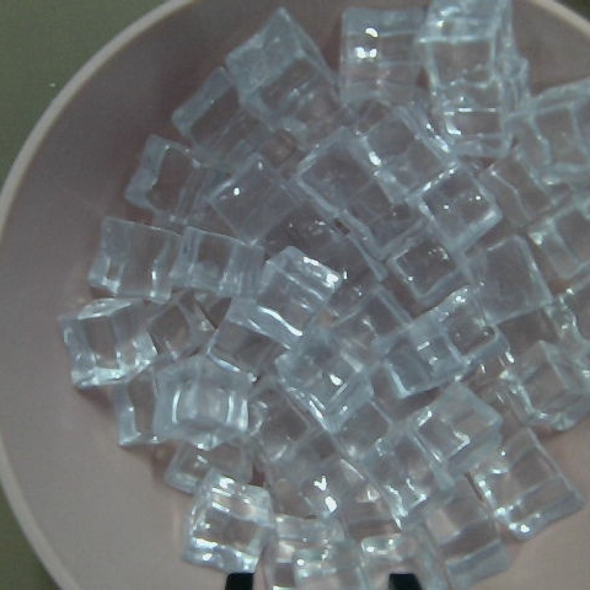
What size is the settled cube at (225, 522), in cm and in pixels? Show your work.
Real size ≈ 2.6 cm
Edges: (190, 513), (271, 535)
Size in the image = √((271 − 190)² + (535 − 513)²) = 84 px
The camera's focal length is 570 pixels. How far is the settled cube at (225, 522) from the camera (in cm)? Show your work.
Depth = focal length × real size ÷ size in the image = 570 × 2.6 ÷ 84 = 17.6 cm
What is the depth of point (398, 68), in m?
0.172
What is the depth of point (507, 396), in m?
0.189
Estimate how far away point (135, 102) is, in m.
0.169
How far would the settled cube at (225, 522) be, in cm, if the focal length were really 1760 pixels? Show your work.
Depth = focal length × real size ÷ size in the image = 1760 × 2.6 ÷ 84 = 54.5 cm
